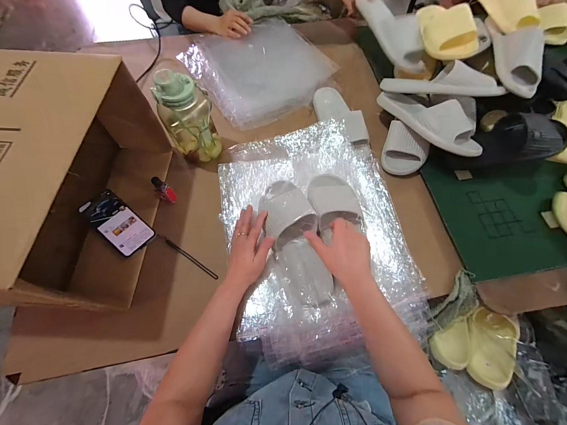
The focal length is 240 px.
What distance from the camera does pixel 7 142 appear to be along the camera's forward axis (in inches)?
13.37

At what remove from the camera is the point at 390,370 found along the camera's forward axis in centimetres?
37.5

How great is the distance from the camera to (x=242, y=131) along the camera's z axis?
655mm

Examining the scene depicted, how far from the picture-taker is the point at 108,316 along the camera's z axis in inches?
18.04

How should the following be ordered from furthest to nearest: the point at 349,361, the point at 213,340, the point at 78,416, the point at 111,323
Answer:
the point at 78,416, the point at 349,361, the point at 111,323, the point at 213,340

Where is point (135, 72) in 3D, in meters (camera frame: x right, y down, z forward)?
(-0.518, -0.489, 0.853)

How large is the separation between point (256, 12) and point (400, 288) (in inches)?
37.50

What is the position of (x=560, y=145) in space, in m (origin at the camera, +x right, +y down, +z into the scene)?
(0.614, -0.149, 0.540)

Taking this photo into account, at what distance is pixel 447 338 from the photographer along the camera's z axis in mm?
530

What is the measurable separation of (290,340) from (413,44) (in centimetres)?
77.9

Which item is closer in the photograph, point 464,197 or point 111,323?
point 111,323

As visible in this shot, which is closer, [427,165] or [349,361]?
[349,361]

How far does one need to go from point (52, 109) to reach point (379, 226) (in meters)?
0.64

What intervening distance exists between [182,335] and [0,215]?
0.33 meters

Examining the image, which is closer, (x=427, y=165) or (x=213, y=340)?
(x=213, y=340)

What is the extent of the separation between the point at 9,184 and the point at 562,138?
1014mm

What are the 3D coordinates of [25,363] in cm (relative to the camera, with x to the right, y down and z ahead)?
(-46.0, 26.9, 43.5)

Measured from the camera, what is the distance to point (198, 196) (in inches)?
23.46

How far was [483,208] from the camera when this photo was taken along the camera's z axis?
1.835ft

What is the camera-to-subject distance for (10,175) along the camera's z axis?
340mm

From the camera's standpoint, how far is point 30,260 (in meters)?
0.41

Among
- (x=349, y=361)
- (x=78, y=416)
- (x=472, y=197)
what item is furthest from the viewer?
(x=78, y=416)

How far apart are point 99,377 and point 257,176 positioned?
1109mm
